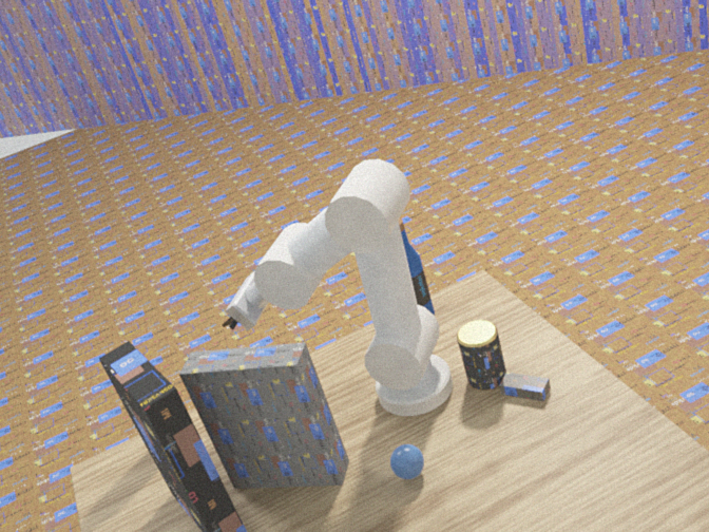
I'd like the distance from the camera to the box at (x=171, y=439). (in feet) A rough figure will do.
4 ft

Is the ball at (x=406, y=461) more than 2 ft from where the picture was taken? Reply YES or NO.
YES

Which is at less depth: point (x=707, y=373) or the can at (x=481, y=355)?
the can at (x=481, y=355)

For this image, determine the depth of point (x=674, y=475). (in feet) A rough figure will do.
4 ft

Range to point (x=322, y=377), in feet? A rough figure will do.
6 ft

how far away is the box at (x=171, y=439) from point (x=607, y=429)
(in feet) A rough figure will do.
2 ft

